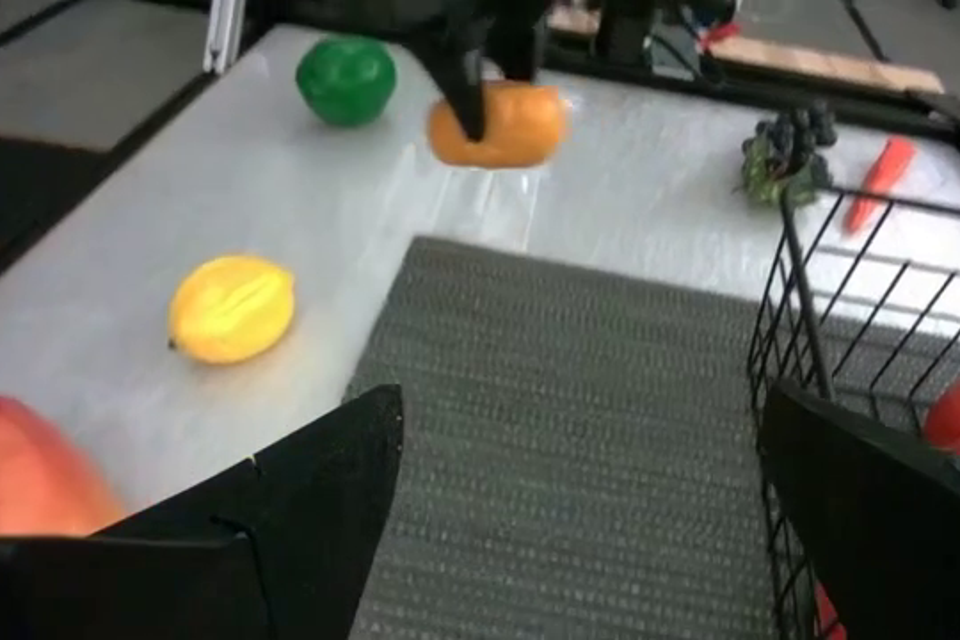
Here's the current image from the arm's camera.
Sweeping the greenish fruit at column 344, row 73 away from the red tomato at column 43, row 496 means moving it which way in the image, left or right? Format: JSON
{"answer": "right"}
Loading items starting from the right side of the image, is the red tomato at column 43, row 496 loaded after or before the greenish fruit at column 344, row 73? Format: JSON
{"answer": "after"}
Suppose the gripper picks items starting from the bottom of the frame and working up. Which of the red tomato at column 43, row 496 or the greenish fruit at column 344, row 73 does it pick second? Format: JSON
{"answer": "the greenish fruit"}
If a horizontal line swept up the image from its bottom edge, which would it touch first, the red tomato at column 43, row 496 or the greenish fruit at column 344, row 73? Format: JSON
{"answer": "the red tomato"}
